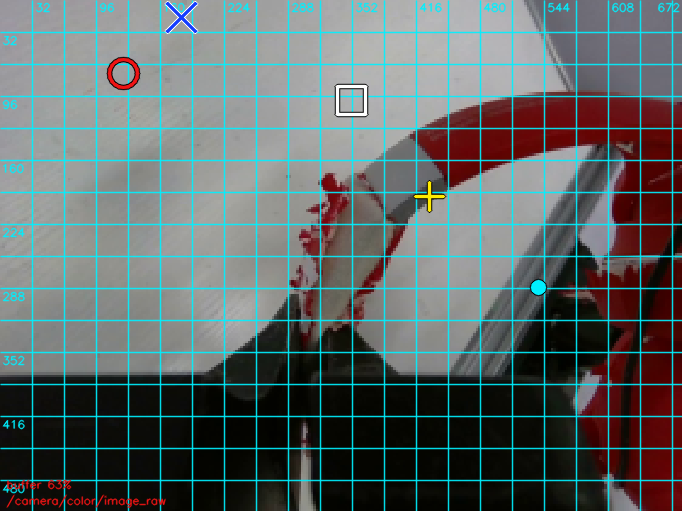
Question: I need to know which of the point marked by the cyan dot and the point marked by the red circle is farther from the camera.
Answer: the point marked by the cyan dot

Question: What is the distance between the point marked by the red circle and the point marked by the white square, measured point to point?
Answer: 0.15 m

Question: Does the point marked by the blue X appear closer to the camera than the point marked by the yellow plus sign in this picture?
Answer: no

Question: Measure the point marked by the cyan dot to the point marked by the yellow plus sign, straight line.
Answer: 0.35 m

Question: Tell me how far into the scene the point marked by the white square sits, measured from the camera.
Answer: 0.29 m

